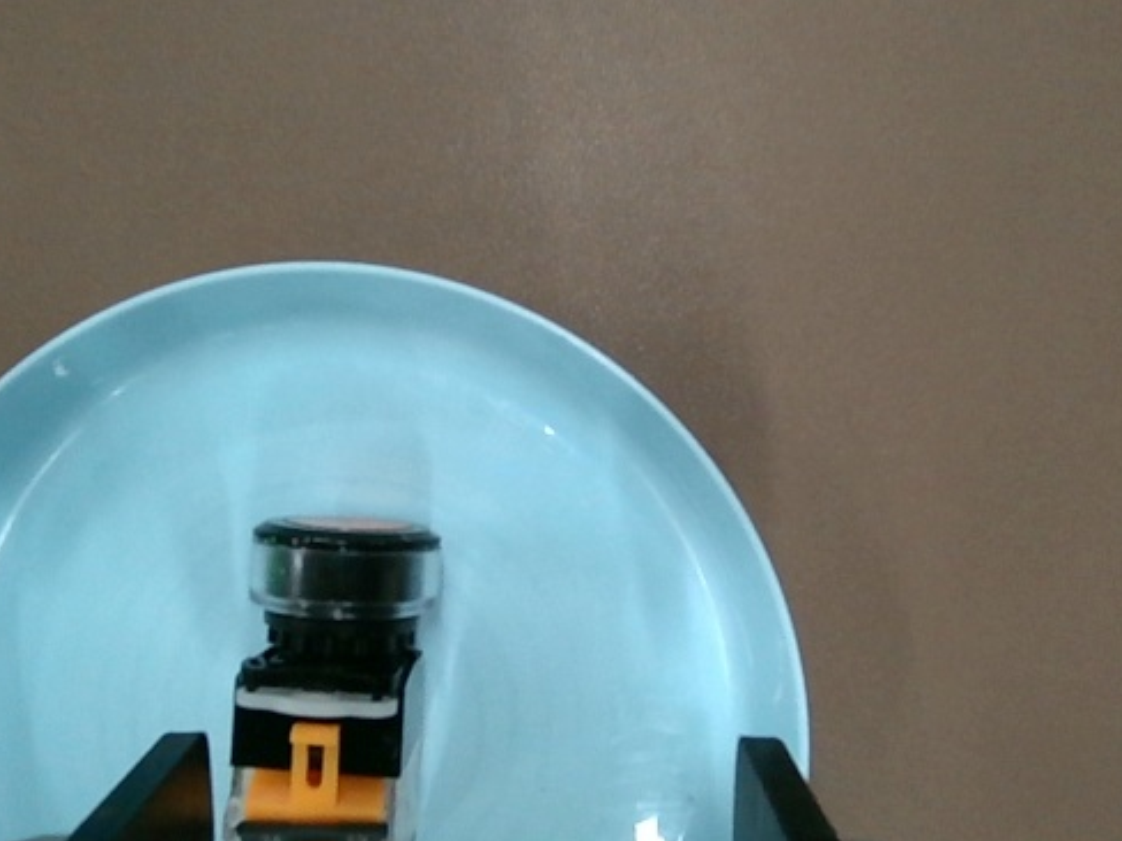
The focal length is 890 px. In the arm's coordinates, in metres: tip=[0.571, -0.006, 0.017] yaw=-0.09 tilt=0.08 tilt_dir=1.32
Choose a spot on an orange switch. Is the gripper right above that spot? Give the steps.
Orange switch: pixel (329, 713)
Spot straight below the gripper: (478, 745)
Offset right in the picture ≈ -0.023 m
Offset up in the picture ≈ 0.018 m
Picture right, in the arm's axes = (cos(yaw), sin(yaw)) = (cos(-0.09), sin(-0.09)) = (0.996, -0.090)
Picture up, in the arm's axes = (-sin(yaw), cos(yaw)) = (0.090, 0.996)
Move = offset right * picture right + offset up * picture up = -0.023 * (0.996, -0.090) + 0.018 * (0.090, 0.996) = (-0.021, 0.020) m
New position = tip + move = (0.571, -0.006) + (-0.021, 0.020) = (0.550, 0.014) m
Length of the move = sqrt((-0.021)^2 + 0.020^2) = 0.029 m
Lined up (within 0.02 m)? 0.029 >= 0.02, so no
